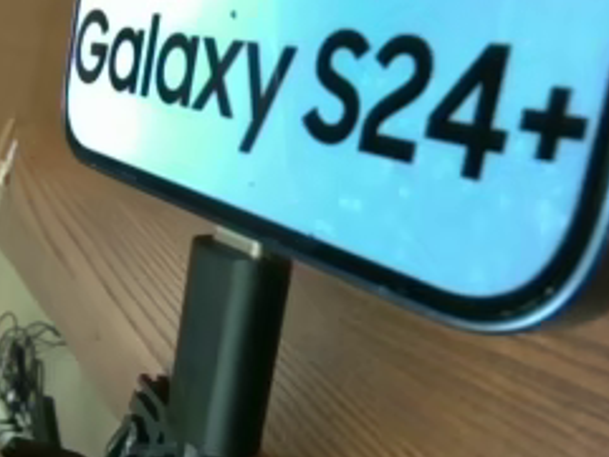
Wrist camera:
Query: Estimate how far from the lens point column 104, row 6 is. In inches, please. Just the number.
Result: 4
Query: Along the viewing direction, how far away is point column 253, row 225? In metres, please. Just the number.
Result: 0.08
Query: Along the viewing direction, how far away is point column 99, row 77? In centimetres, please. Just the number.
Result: 11
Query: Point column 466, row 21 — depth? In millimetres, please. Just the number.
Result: 66
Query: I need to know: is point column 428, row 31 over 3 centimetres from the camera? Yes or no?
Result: Yes
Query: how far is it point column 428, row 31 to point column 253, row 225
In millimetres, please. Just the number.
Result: 27
